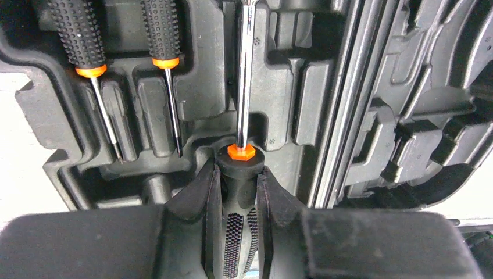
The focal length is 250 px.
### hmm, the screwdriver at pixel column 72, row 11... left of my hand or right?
left

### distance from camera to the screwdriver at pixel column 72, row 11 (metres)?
about 0.085 m

